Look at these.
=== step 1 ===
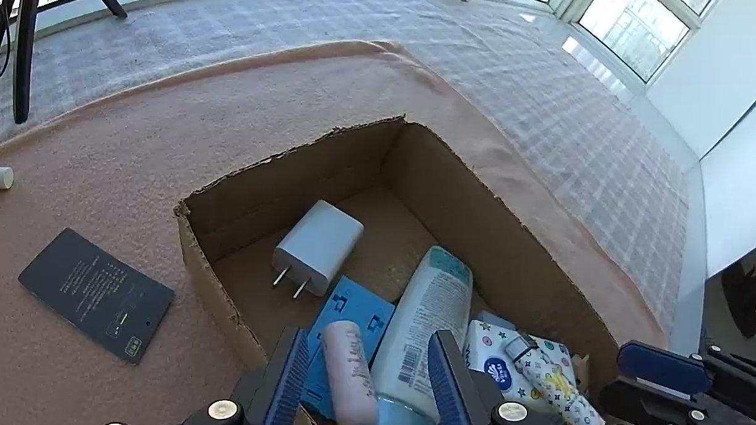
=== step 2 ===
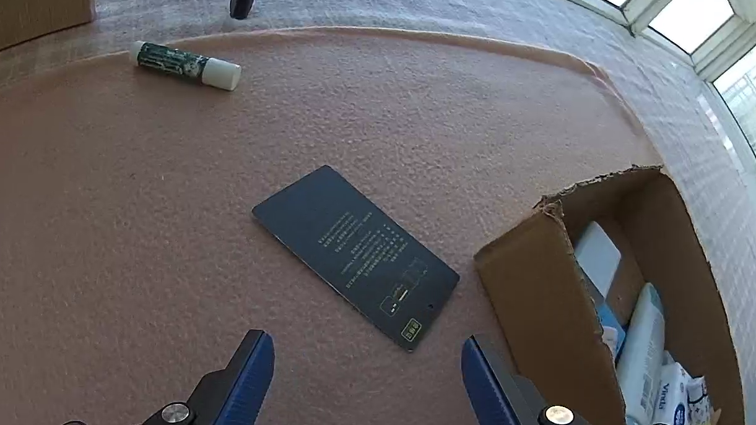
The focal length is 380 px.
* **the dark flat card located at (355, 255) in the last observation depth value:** 18.2 cm
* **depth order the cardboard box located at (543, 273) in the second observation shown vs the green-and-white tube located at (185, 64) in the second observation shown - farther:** the green-and-white tube
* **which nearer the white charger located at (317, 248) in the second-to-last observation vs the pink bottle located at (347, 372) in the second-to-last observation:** the pink bottle
